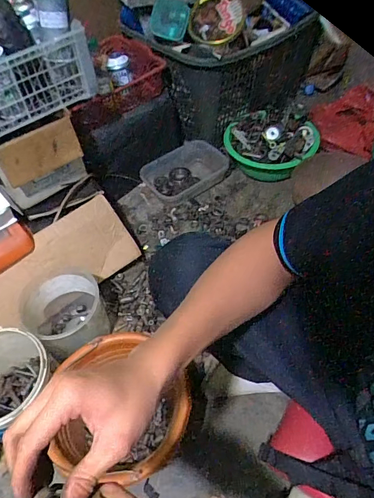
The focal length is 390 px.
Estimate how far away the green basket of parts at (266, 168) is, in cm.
116.8
